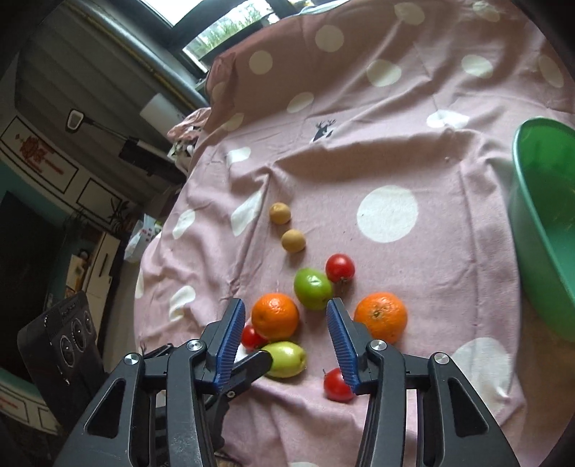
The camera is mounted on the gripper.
To fit around the red tomato @ x=340, y=268, the fingers should spread 2.7 cm.
When the pale green fruit @ x=290, y=359 and the pink polka-dot cloth are compared by distance to the camera, the closer is the pale green fruit.
Measured point to point, the pink polka-dot cloth @ x=376, y=117 and the red tomato @ x=340, y=268 are 23.0 cm apart.
